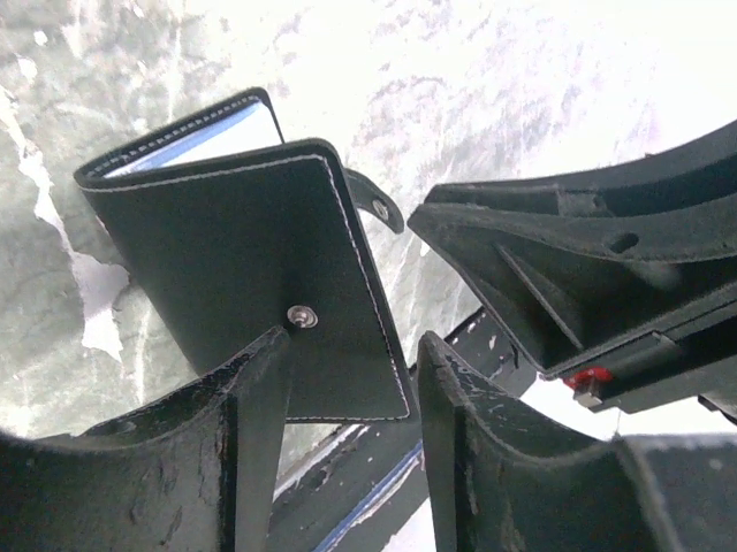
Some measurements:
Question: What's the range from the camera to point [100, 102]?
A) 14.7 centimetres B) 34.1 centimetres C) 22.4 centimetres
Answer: A

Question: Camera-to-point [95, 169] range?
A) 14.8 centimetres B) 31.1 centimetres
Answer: A

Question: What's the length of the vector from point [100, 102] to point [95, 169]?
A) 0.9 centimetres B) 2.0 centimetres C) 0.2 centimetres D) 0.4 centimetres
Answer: B

